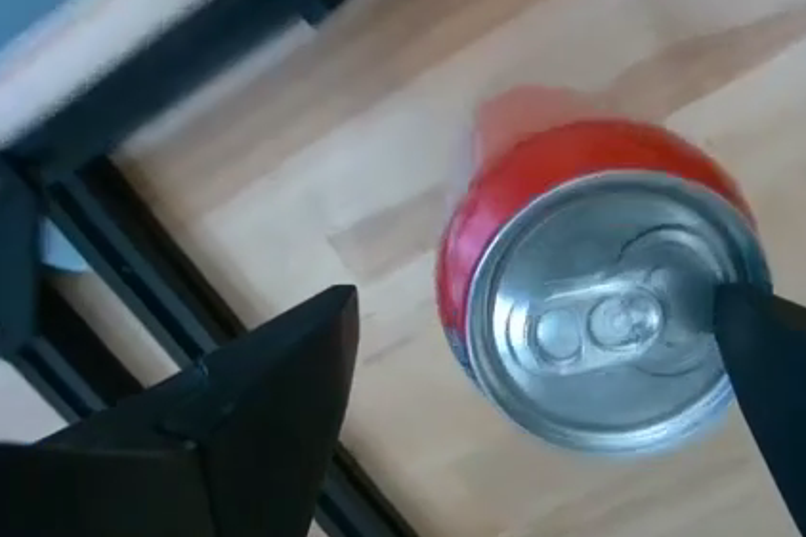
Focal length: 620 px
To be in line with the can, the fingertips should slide 0.9 centimetres right.
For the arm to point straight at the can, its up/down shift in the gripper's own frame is 1.6 centimetres up.
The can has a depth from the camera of 10.2 centimetres.
